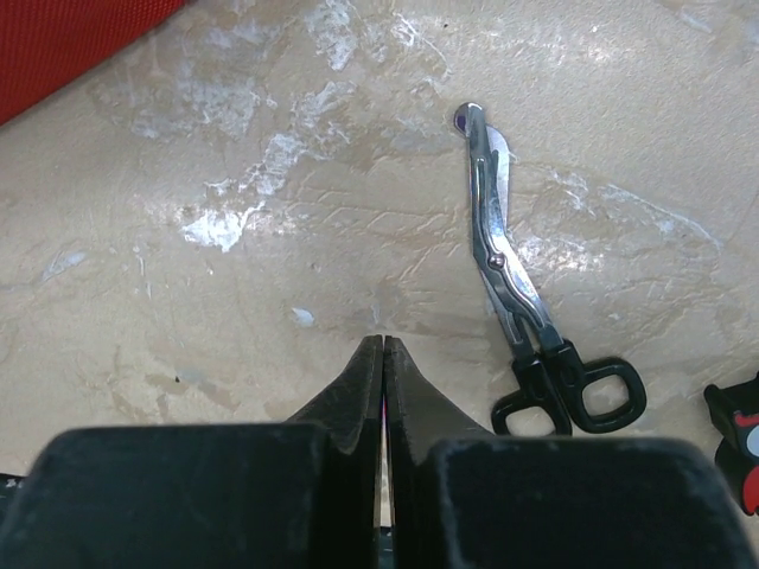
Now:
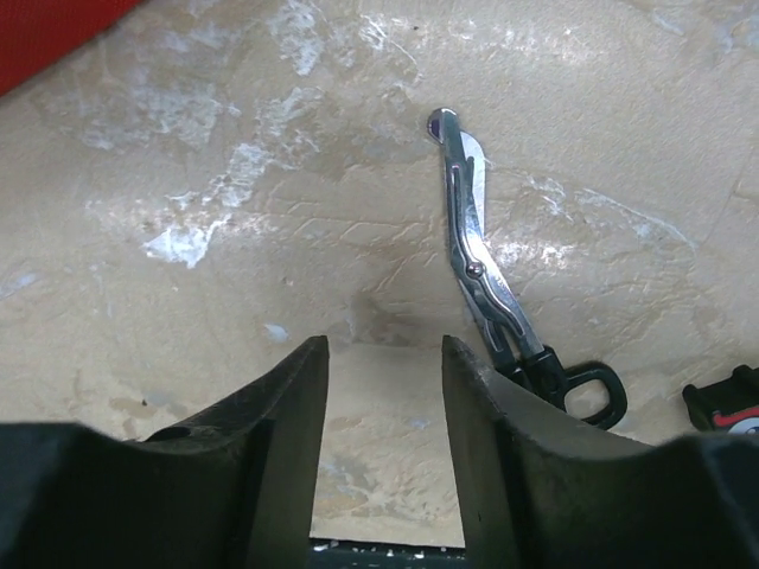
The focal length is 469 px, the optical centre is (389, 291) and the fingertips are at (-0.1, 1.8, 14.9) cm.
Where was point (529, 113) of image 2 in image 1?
[554, 108]
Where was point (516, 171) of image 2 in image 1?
[540, 165]
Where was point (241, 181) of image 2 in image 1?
[275, 170]
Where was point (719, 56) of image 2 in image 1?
[748, 53]
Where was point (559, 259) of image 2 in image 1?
[580, 253]
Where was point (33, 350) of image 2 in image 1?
[79, 325]
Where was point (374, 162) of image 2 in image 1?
[402, 154]
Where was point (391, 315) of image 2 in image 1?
[414, 304]
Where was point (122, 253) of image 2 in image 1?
[162, 235]
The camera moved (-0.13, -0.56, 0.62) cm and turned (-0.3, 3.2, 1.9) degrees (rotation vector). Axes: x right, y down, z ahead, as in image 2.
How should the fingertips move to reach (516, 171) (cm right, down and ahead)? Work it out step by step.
In image 1: (540, 165)
Lens distortion: small
Without the rotation = (540, 165) rotated by (0.3, -3.2, -1.9) degrees = (508, 160)
Disparity in y = 160 - 171 = -11 px
Pixels from centre = 160 - 291 = -131 px
Depth = (focal length · move down - pixels from centre · move ahead) / disparity = (469 · (-0.56) - (-131) · 0.62) / (-11) = (-262.64 - (-81.22)) / (-11) = -181.42 / (-11) = 16.5 cm
Right of the camera = (x - centre x) · depth / focal length = (516 - 389) · 16.5 / 469 = 4.5 cm
Down from the camera = (y - centre y) · depth / focal length = (171 - 291) · 16.5 / 469 = -4.2 cm
From the fingertips = (right, down, depth) - fingertips = (4.5, -4.2, 16.5) - (-0.1, 1.8, 14.9) = (4.6, -6.0, 1.6) cm
Between the fingers? no
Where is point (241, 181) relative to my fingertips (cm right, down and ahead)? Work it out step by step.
In image 1: (275, 170)
Lens distortion: small
Without the rotation = (275, 170) rotated by (0.3, -3.2, -1.9) degrees = (243, 170)
Disparity in y = 170 - 181 = -11 px
Pixels from centre = 170 - 291 = -121 px
Depth = (focal length · move down - pixels from centre · move ahead) / disparity = (469 · (-0.56) - (-121) · 0.62) / (-11) = (-262.64 - (-75.02)) / (-11) = -187.62 / (-11) = 17.1 cm
Right of the camera = (x - centre x) · depth / focal length = (241 - 389) · 17.1 / 469 = -5.4 cm
Down from the camera = (y - centre y) · depth / focal length = (181 - 291) · 17.1 / 469 = -4.0 cm
From the fingertips = (right, down, depth) - fingertips = (-5.4, -4.0, 17.1) - (-0.1, 1.8, 14.9) = (-5.3, -5.8, 2.2) cm
Between the fingers? no
